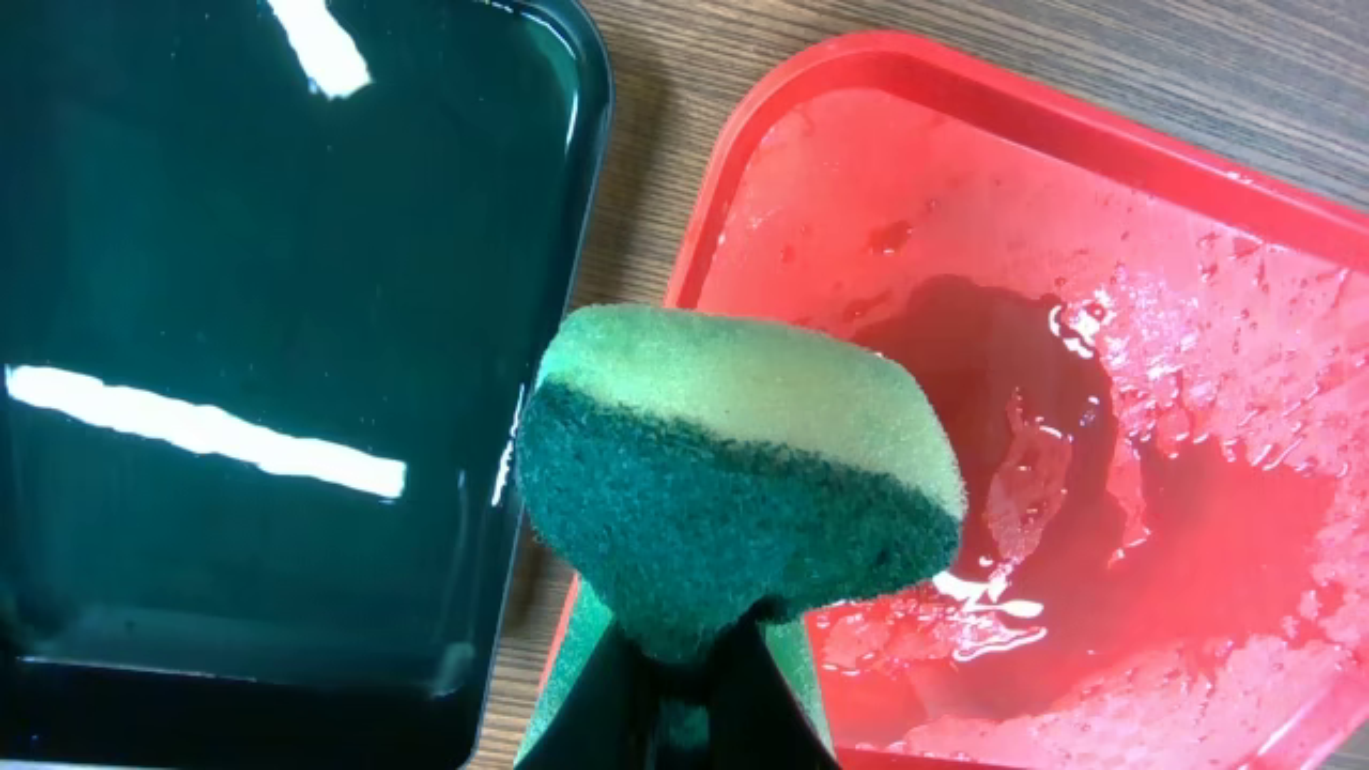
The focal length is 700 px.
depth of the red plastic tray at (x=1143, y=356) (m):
0.255
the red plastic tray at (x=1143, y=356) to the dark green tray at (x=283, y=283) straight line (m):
0.295
